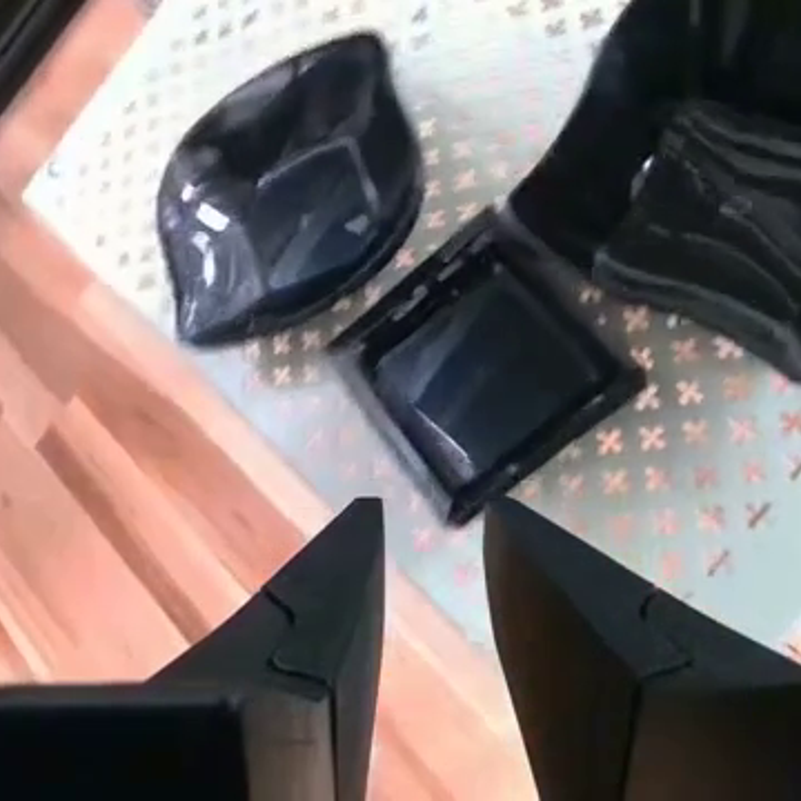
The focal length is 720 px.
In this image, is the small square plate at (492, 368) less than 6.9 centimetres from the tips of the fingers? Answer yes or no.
No
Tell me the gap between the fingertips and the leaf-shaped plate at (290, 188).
Close to 14.8 centimetres.
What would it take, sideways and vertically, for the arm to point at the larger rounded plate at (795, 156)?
About 10.1 centimetres right and 5.0 centimetres up.
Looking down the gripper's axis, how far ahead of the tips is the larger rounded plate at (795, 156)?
About 10.3 centimetres.
